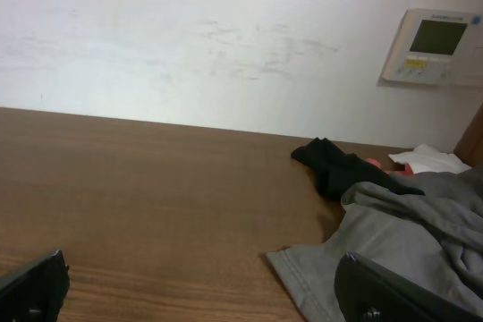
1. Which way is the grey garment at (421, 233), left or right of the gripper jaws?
Right.
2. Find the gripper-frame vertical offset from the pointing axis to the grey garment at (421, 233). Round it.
Down: 12 cm.
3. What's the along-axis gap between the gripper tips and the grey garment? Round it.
17 cm.
